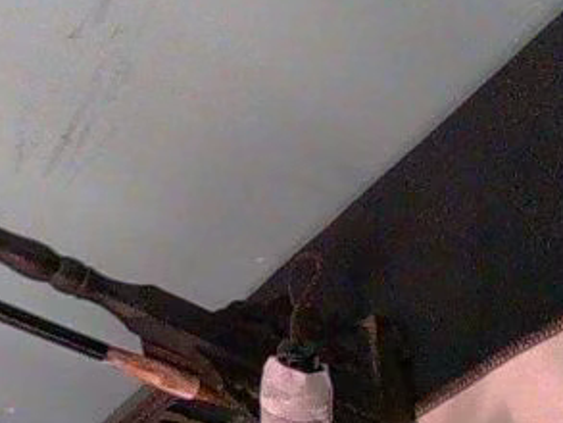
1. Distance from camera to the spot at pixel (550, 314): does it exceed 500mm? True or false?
false
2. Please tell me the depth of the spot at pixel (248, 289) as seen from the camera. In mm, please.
roughly 522mm
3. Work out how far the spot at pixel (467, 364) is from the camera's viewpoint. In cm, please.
roughly 31.5cm
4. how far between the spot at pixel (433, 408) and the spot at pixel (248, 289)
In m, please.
roughly 0.222m
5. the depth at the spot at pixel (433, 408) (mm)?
roughly 319mm
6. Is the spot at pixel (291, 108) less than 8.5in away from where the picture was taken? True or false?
false
